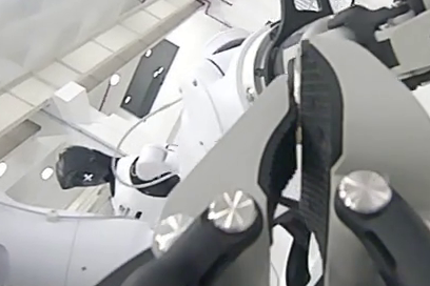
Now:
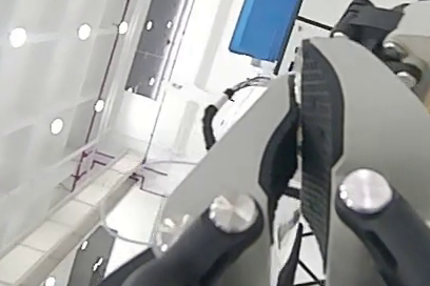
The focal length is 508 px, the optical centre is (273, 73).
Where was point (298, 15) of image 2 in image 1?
out of view
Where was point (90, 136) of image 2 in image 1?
out of view
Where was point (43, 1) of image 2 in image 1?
out of view
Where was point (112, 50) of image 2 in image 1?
out of view
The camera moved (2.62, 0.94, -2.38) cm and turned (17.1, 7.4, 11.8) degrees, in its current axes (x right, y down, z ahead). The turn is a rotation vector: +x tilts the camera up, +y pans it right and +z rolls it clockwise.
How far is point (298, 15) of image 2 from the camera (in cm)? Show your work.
In image 1: out of view, so can't triangulate
Estimated depth ≈ 220.4 cm
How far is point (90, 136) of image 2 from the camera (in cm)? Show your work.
In image 1: out of view, so can't triangulate
Estimated depth ≈ 653.2 cm
